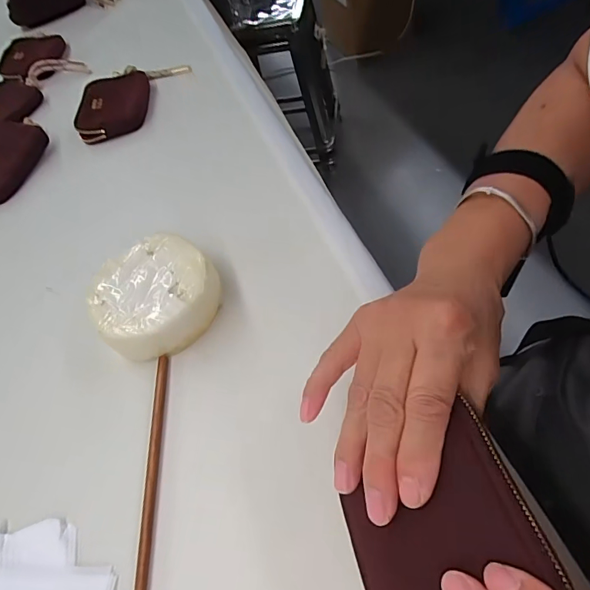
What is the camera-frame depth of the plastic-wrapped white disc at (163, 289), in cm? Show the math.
Edge pixels: (100, 335), (211, 261)
Real span across the view ≈ 10.2 cm
Span in the image = sqrt((211 - 100)^2 + (335 - 261)^2) = 133 px
Focal length ≈ 430 px
Distance = focal length * real span / span in the image = 430 * 10.2 / 133 = 33.0 cm
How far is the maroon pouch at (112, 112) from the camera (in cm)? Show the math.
Edge pixels: (78, 108), (148, 108)
Real span across the view ≈ 8.7 cm
Span in the image = 148 - 78 = 70 px
Distance = focal length * real span / span in the image = 430 * 8.7 / 70 = 53.4 cm
